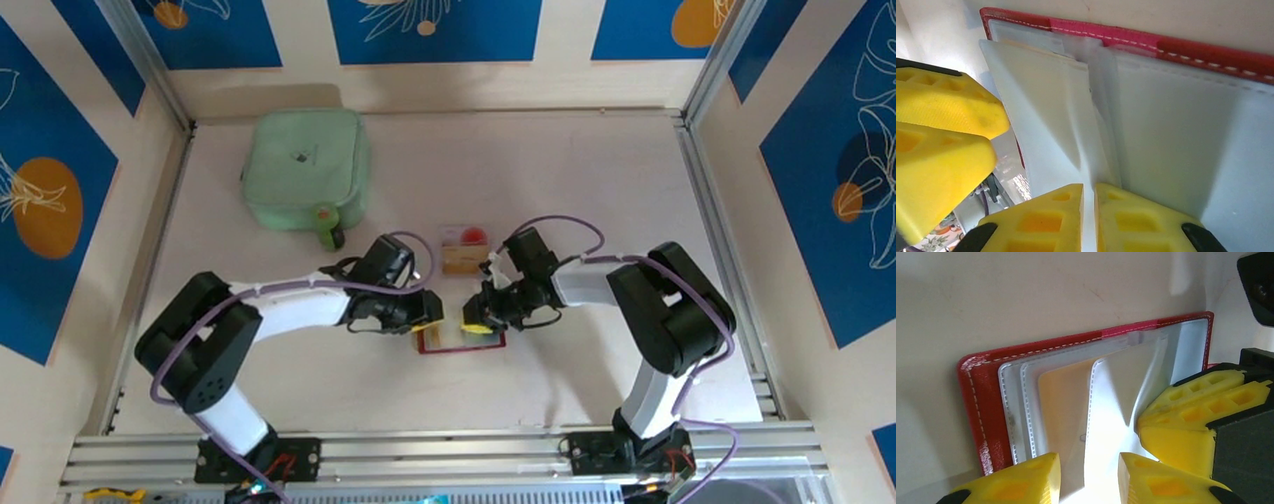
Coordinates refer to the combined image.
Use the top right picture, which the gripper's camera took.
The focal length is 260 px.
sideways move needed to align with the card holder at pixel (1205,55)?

Probably 2.3 centimetres to the right.

